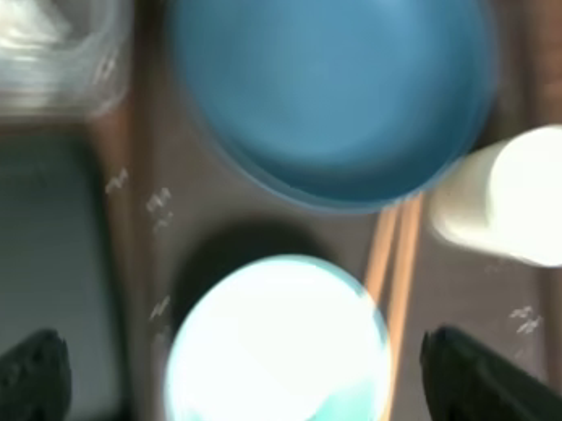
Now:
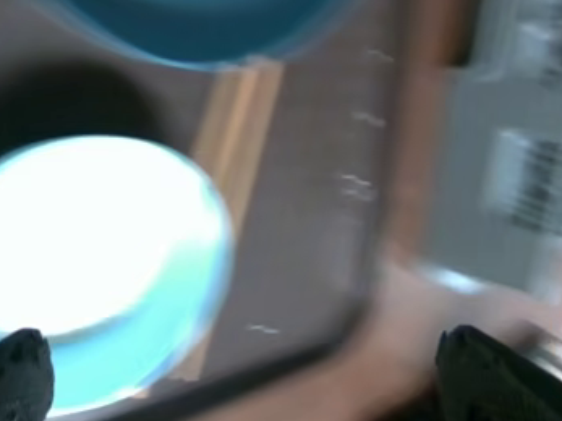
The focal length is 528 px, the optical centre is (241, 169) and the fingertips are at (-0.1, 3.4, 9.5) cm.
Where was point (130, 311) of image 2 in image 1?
out of view
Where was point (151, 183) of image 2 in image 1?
[327, 305]
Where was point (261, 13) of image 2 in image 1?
[404, 167]
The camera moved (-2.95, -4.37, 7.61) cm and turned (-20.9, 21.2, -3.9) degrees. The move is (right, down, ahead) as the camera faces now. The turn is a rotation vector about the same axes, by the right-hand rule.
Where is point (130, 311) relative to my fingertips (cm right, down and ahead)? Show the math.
Match in image 1: out of view, so can't triangulate
Depth by eye ≈ 26.6 cm
Right of the camera = (x - centre x) * depth / focal length = (130 - 241) * 26.6 / 528 = -5.6 cm
Down from the camera = (y - centre y) * depth / focal length = (311 - 169) * 26.6 / 528 = 7.2 cm
From the fingertips = (right, down, depth) - fingertips = (-5.6, 7.2, 26.6) - (-0.1, 3.4, 9.5) = (-5.5, 3.8, 17.1) cm
Is that point where the fingertips would close? no
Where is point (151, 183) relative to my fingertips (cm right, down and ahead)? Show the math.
Match in image 1: (327, 305)
Lens distortion: small
With the camera's turn undone = (327, 305) rotated by (20.9, -21.2, 3.9) degrees = (125, 106)
Shift in y = 106 - 183 = -77 px
Pixels from centre = 106 - 169 = -63 px
Depth = (focal length * move down - pixels from centre * move ahead) / shift = (528 * (-4.37) - (-63) * 7.61) / (-77) = (-2307.36 - (-479.43)) / (-77) = -1827.93 / (-77) = 23.7 cm
Right of the camera = (x - centre x) * depth / focal length = (151 - 241) * 23.7 / 528 = -4.0 cm
Down from the camera = (y - centre y) * depth / focal length = (183 - 169) * 23.7 / 528 = 0.6 cm
From the fingertips = (right, down, depth) - fingertips = (-4.0, 0.6, 23.7) - (-0.1, 3.4, 9.5) = (-3.9, -2.8, 14.2) cm
Is that point where the fingertips would close? no
